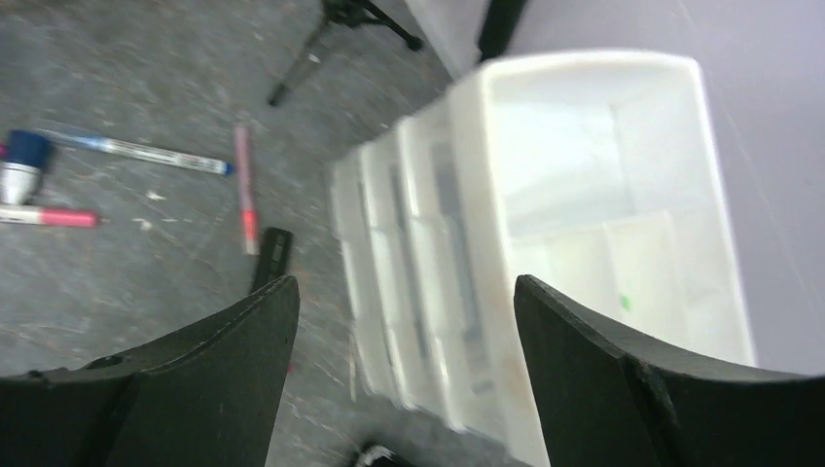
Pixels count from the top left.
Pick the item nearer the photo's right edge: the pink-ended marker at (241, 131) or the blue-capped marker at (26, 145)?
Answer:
the pink-ended marker
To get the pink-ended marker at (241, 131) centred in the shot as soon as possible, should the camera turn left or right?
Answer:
left
